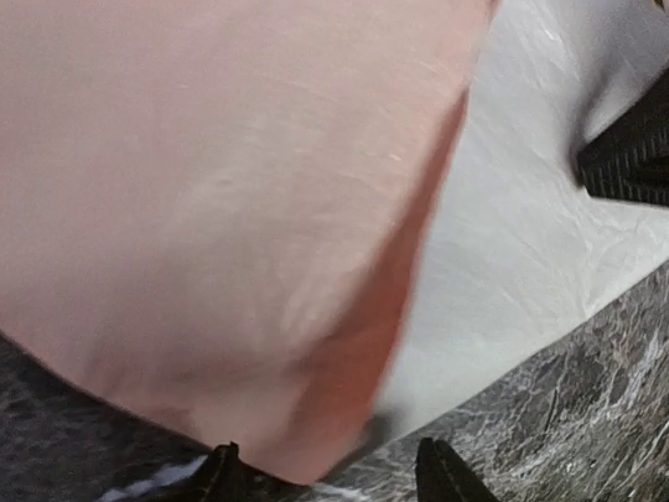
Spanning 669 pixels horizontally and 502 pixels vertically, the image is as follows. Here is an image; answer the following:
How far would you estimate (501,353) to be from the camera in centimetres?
13.3

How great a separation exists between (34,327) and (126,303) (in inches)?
1.06

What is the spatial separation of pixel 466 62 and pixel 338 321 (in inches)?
3.61

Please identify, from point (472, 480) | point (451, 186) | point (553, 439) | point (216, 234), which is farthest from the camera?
point (553, 439)

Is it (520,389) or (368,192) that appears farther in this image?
(520,389)

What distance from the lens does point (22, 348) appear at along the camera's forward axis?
0.086 meters

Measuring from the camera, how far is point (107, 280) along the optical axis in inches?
3.71

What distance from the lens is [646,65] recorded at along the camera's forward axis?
6.38 inches

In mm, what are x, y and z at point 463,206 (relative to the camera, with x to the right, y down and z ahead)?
(40, -13, 126)

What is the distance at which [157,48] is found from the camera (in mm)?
96

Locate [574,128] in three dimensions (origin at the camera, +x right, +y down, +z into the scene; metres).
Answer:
(0.094, -0.047, 0.143)

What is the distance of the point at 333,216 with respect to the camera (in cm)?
11.3

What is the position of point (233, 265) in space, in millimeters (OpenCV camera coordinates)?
(-25, 4, 104)

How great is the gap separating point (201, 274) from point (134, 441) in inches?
1.94

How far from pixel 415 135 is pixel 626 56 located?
13.6 cm

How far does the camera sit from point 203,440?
102 mm

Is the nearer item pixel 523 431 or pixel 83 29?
pixel 83 29

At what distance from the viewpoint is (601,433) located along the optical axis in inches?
6.17

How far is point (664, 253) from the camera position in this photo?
169 mm

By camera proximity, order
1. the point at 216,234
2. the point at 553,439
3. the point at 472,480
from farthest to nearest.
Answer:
the point at 553,439 > the point at 216,234 > the point at 472,480

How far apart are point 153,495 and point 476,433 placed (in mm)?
104

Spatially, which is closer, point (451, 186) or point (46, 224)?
point (46, 224)

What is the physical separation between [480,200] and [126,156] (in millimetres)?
103
